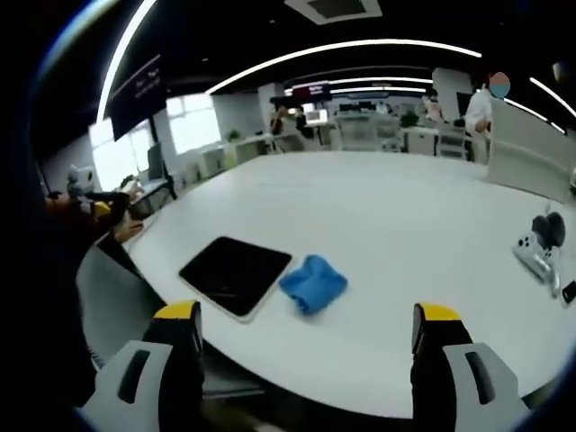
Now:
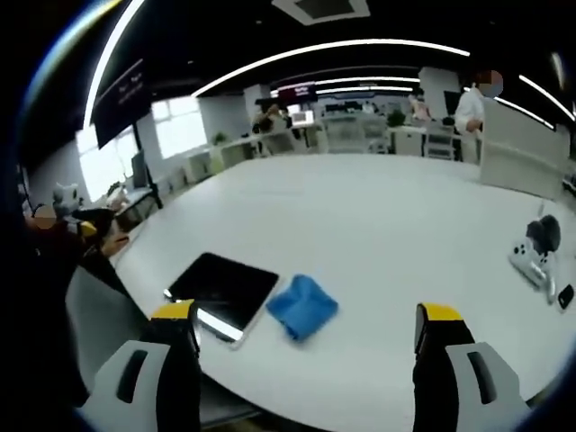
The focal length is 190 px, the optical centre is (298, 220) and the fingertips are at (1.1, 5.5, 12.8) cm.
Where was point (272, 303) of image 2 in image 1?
[284, 280]
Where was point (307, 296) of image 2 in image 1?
[319, 274]
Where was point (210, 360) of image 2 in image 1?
[219, 333]
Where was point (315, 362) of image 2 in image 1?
[323, 337]
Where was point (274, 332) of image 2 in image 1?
[284, 307]
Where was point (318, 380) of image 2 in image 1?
[325, 353]
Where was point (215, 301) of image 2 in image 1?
[228, 279]
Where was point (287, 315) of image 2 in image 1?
[298, 290]
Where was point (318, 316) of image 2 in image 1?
[328, 293]
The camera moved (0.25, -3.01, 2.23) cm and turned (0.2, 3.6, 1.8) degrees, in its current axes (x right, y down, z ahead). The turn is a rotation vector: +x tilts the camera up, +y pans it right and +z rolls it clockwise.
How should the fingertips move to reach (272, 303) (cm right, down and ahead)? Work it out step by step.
In image 1: (284, 280)
Lens distortion: too large to triangulate
Estimated depth ≈ 28.1 cm
Right of the camera ≈ -4.1 cm
Down from the camera ≈ 13.3 cm
Offset = (right, down, depth) − fingertips = (-4.1, 13.3, 28.1) − (1.1, 5.5, 12.8) = (-5.2, 7.8, 15.3) cm
Between the fingers? no
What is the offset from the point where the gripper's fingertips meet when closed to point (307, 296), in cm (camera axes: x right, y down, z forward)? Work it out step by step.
In image 1: (319, 274)
Lens distortion: too large to triangulate
Estimated depth ≈ 27.3 cm
Right of the camera ≈ 1.5 cm
Down from the camera ≈ 11.6 cm
Offset = (right, down, depth) − fingertips = (1.5, 11.6, 27.3) − (1.1, 5.5, 12.8) = (0.4, 6.1, 14.5) cm
Between the fingers? no
